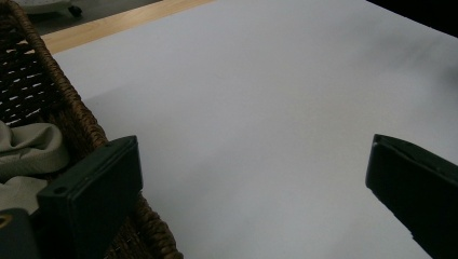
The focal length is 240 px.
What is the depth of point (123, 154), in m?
0.076
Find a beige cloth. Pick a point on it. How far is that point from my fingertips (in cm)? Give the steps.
Where the fingertips would meet: at (249, 145), depth ≈ 11.4 cm
Beige cloth: at (34, 153), depth ≈ 19.9 cm
Ahead = object depth - fingertip depth = 19.9 - 11.4 = 8.5 cm
Right of the fingertips ≈ -17.7 cm
Down from the fingertips ≈ 1.3 cm
Distance = sqrt(ahead^2 + right^2 + down^2) = sqrt(8.5^2 + (-17.7)^2 + 1.3^2) = 19.7 cm
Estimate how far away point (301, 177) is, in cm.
24.8
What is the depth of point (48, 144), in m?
0.208
